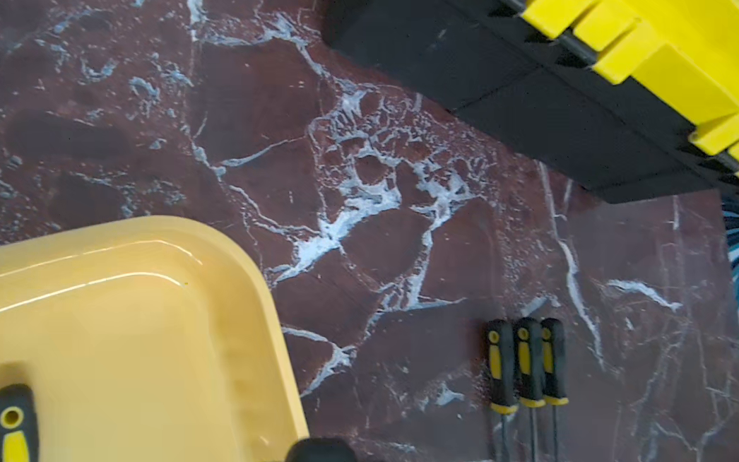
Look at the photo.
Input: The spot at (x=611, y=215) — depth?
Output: Along the camera's viewing axis, the spot at (x=611, y=215) is 49.4 cm out.
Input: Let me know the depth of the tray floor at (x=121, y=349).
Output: The photo places the tray floor at (x=121, y=349) at a depth of 22.6 cm.
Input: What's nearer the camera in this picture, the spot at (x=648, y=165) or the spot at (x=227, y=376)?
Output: Of the spot at (x=648, y=165) and the spot at (x=227, y=376), nearest the camera position is the spot at (x=227, y=376).
